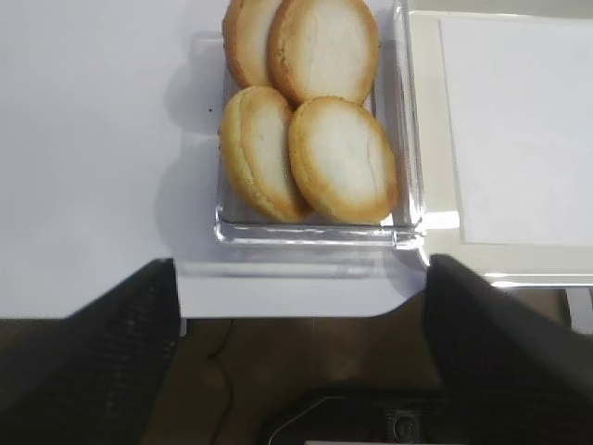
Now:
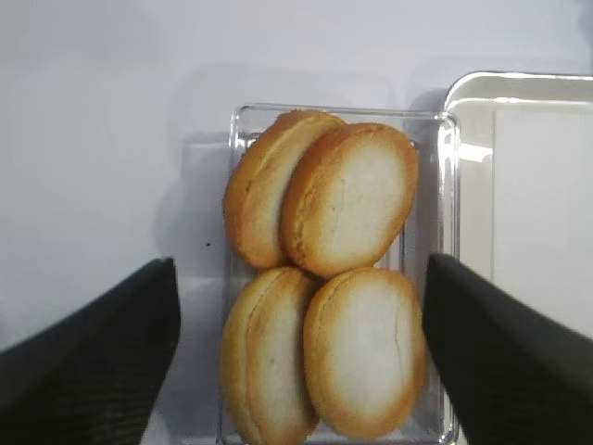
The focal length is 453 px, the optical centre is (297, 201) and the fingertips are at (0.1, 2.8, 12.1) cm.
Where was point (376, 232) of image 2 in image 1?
[347, 82]
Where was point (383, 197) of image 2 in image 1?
[350, 52]
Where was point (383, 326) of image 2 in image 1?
[355, 143]
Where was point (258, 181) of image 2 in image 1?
[250, 2]
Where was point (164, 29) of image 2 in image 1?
out of view
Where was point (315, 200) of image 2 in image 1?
[294, 24]
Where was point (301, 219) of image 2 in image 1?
[283, 36]
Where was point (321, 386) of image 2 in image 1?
[303, 159]
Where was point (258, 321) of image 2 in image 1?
[250, 102]
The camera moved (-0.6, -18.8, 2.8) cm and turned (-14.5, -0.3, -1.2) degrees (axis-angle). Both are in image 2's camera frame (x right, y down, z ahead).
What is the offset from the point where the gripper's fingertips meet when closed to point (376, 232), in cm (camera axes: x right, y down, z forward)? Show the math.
Same point in image 1: (347, 82)
Lens distortion: small
Corrected for the turn = (347, 82) rotated by (14.5, 0.3, 1.2) degrees = (359, -51)
Disparity in y = -51 - 232 = -283 px
Pixels from centre = -51 - 201 = -252 px
Depth = (focal length × move down - pixels from centre × move ahead) / disparity = (453 × (-18.8) - (-252) × 2.8) / (-283) = (-8516.4 - (-705.6)) / (-283) = -7810.8 / (-283) = 27.6 cm
Right of the camera = (x - centre x) × depth / focal length = (376 - 297) × 27.6 / 453 = 4.8 cm
Down from the camera = (y - centre y) × depth / focal length = (232 - 201) × 27.6 / 453 = 1.9 cm
Offset = (right, down, depth) - fingertips = (4.8, 1.9, 27.6) - (0.1, 2.8, 12.1) = (4.7, -0.9, 15.5) cm
Between the fingers? no
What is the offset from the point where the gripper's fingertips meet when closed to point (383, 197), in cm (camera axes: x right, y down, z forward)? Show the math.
Same point in image 1: (350, 52)
Lens distortion: small
Corrected for the turn = (350, 52) rotated by (14.5, 0.3, 1.2) degrees = (364, -89)
Disparity in y = -89 - 197 = -286 px
Pixels from centre = -89 - 201 = -290 px
Depth = (focal length × move down - pixels from centre × move ahead) / disparity = (453 × (-18.8) - (-290) × 2.8) / (-286) = (-8516.4 - (-812)) / (-286) = -7704.4 / (-286) = 26.9 cm
Right of the camera = (x - centre x) × depth / focal length = (383 - 297) × 26.9 / 453 = 5.1 cm
Down from the camera = (y - centre y) × depth / focal length = (197 - 201) × 26.9 / 453 = -0.2 cm
Offset = (right, down, depth) - fingertips = (5.1, -0.2, 26.9) - (0.1, 2.8, 12.1) = (5.0, -3.0, 14.8) cm
Between the fingers? no
